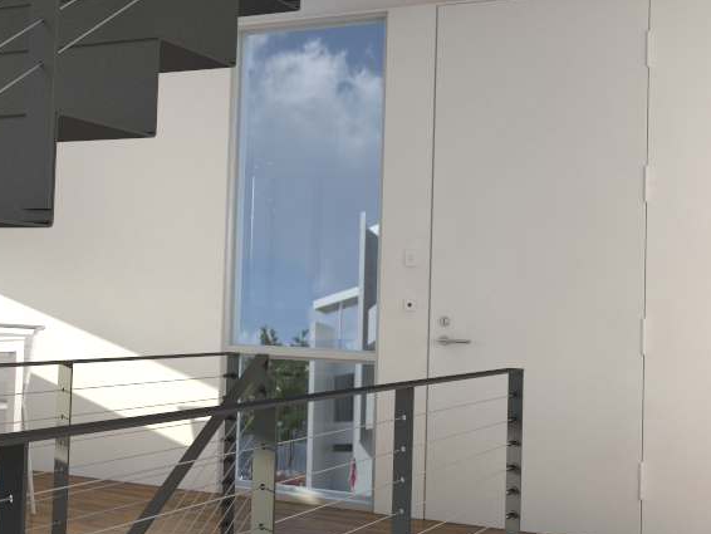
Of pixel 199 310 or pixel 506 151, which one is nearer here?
pixel 506 151

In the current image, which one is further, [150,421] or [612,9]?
[612,9]

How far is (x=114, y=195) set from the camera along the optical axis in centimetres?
547

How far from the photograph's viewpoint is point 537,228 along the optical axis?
4.57 m

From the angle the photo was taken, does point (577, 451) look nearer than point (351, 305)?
Yes

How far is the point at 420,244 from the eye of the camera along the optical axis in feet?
15.7

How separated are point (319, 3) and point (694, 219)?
5.96 ft

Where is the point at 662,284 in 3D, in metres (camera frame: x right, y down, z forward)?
(1.18, 0.07, 4.36)

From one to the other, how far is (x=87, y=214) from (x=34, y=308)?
1.89 ft

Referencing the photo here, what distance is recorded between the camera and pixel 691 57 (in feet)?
14.3

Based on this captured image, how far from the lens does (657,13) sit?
4405 mm

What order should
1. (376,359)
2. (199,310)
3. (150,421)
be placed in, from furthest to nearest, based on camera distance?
(199,310) > (376,359) > (150,421)

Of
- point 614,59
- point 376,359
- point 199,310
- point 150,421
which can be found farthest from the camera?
point 199,310

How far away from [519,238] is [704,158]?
2.55 feet

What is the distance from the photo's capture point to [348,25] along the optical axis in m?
5.04

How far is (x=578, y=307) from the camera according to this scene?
14.7ft

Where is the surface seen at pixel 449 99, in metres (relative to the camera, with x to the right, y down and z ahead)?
(0.40, -0.71, 4.75)

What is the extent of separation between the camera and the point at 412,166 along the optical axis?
481 centimetres

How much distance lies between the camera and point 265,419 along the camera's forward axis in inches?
82.3

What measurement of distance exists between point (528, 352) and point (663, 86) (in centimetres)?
118

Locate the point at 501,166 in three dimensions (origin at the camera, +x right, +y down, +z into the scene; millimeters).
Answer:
(605, -417, 4641)

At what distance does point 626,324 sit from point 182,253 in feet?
6.88

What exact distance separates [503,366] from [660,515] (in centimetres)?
83
